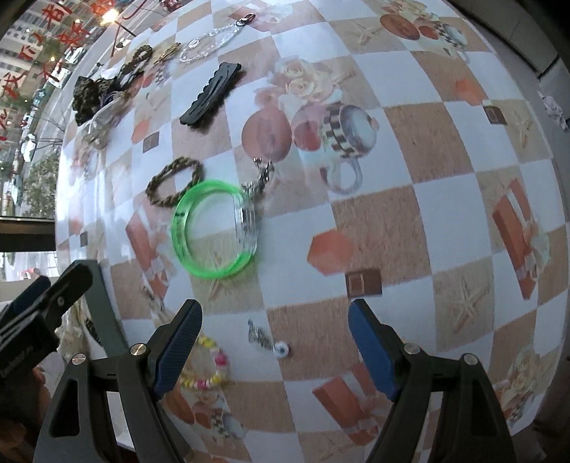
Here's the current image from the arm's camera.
<question>Camera-to-point at 344,68 range?</question>
<answer>about 15.9cm</answer>
<question>Compute the depth of the point at 301,374 in camera coordinates.</question>
<answer>about 15.6cm</answer>
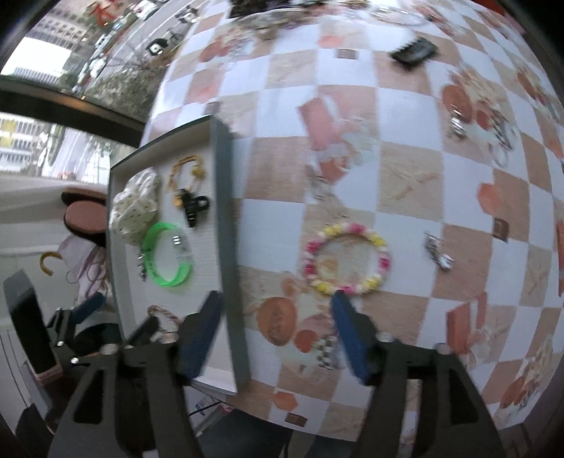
<question>Camera-to-point at 194,356 range?</question>
<answer>about 7.2cm</answer>
<question>Compute the depth of the point at 399,113 in camera coordinates.</question>
<answer>about 15.6cm</answer>
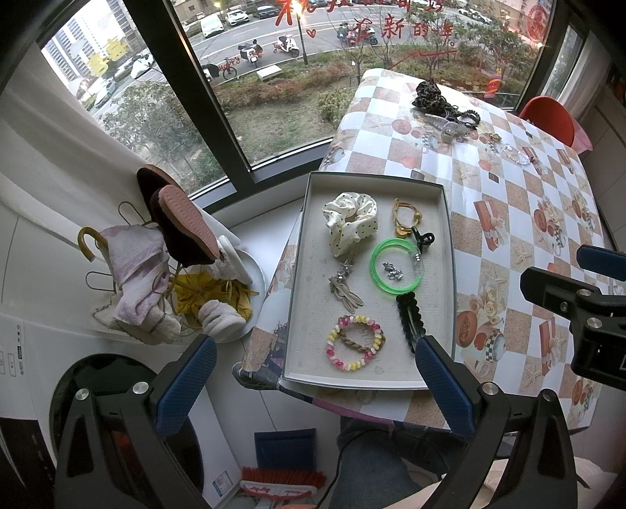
<question>Camera-to-point at 152,372 range?</question>
<answer>about 51.7cm</answer>
<question>Compute the depth of the point at 399,134 in camera coordinates.</question>
<answer>about 40.3cm</answer>
